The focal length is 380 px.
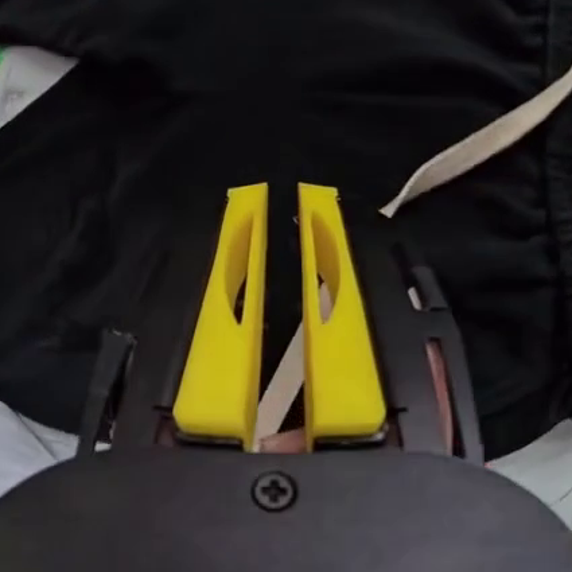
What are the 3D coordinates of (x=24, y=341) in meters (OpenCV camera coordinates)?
(-0.237, 0.063, 0.300)

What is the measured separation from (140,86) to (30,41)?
19.4 cm

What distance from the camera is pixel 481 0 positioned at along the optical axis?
0.615ft

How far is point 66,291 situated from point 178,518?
0.289 meters

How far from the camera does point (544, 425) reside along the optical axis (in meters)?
0.210

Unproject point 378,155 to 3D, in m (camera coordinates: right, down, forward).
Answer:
(0.058, -0.077, 0.215)

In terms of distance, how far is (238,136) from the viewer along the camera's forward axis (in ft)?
0.778

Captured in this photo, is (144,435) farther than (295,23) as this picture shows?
No

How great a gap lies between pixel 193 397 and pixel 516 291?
202mm

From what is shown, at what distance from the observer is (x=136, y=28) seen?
24.3cm

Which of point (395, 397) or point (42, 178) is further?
point (42, 178)

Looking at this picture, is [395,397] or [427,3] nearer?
[395,397]

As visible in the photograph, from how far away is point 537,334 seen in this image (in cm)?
20.3

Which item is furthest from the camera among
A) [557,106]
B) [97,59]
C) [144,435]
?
[97,59]

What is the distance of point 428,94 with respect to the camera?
20.9 centimetres

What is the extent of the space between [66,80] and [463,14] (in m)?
0.339

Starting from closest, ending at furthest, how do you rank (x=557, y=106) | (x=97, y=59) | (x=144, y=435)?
(x=144, y=435) < (x=557, y=106) < (x=97, y=59)

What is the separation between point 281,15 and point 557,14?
0.666 ft

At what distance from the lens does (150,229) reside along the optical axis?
261mm

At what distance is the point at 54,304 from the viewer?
28.8 centimetres

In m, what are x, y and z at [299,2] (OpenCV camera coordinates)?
(0.013, -0.199, 0.217)

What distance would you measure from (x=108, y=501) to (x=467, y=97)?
0.832 ft

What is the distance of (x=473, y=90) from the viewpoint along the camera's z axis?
0.649ft
